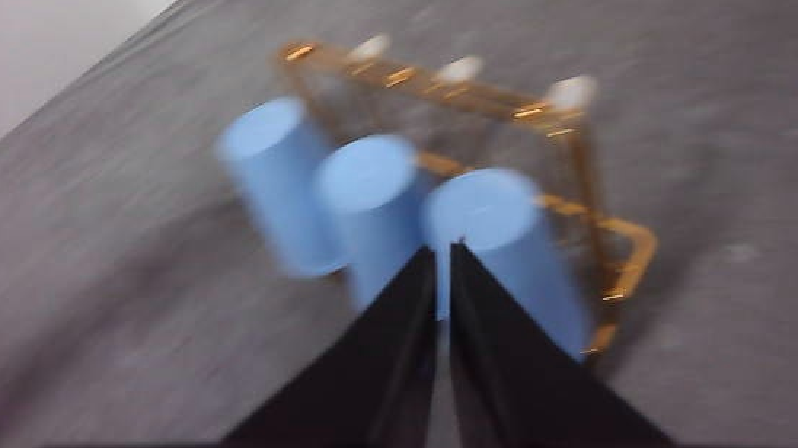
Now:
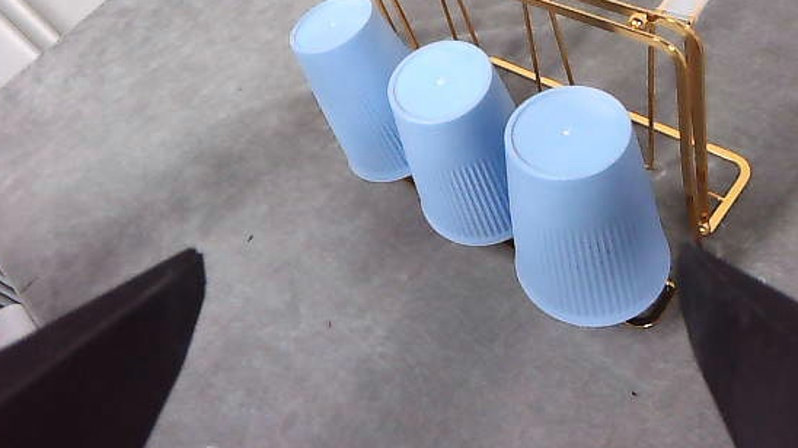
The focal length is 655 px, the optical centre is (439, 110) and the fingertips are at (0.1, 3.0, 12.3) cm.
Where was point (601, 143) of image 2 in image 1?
[513, 215]
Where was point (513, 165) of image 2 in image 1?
[436, 238]
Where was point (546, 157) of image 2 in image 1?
[466, 230]
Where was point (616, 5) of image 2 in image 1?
[516, 100]
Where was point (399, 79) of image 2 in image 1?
[328, 172]
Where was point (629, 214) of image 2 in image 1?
[545, 283]
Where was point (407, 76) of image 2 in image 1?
[335, 169]
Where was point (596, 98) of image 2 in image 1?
[507, 177]
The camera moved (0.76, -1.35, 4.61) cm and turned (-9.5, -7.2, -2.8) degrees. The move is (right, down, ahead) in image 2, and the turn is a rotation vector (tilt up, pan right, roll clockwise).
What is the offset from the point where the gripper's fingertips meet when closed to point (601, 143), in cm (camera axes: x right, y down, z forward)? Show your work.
Match in image 1: (513, 215)
Lens distortion: small
Corrected for the turn = (513, 215) rotated by (9.5, 7.2, 2.8) degrees = (594, 112)
Disparity in y = 112 − 143 = -31 px
Pixels from centre = 112 − 110 = 2 px
Depth = (focal length × move down − pixels from centre × move ahead) ÷ disparity = (655 × (-1.35) − 2 × 4.61) ÷ (-31) = (-884.25 − 9.22) ÷ (-31) = -893.47 ÷ (-31) = 28.8 cm
Right of the camera = (x − centre x) × depth ÷ focal length = (601 − 439) × 28.8 ÷ 655 = 7.1 cm
Down from the camera = (y − centre y) × depth ÷ focal length = (143 − 110) × 28.8 ÷ 655 = 1.5 cm
From the fingertips = (right, down, depth) − fingertips = (7.1, 1.5, 28.8) − (0.1, 3.0, 12.3) = (7.0, -1.5, 16.5) cm
Between the fingers? no
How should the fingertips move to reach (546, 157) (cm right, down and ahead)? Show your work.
Match in image 1: (466, 230)
Lens distortion: small
Corrected for the turn = (466, 230) rotated by (9.5, 7.2, 2.8) degrees = (545, 124)
Disparity in y = 124 − 157 = -33 px
Pixels from centre = 124 − 110 = 14 px
Depth = (focal length × move down − pixels from centre × move ahead) ÷ disparity = (655 × (-1.35) − 14 × 4.61) ÷ (-33) = (-884.25 − 64.54) ÷ (-33) = -948.79 ÷ (-33) = 28.8 cm
Right of the camera = (x − centre x) × depth ÷ focal length = (546 − 439) × 28.8 ÷ 655 = 4.7 cm
Down from the camera = (y − centre y) × depth ÷ focal length = (157 − 110) × 28.8 ÷ 655 = 2.1 cm
From the fingertips = (right, down, depth) − fingertips = (4.7, 2.1, 28.8) − (0.1, 3.0, 12.3) = (4.6, -0.9, 16.5) cm
Between the fingers? no
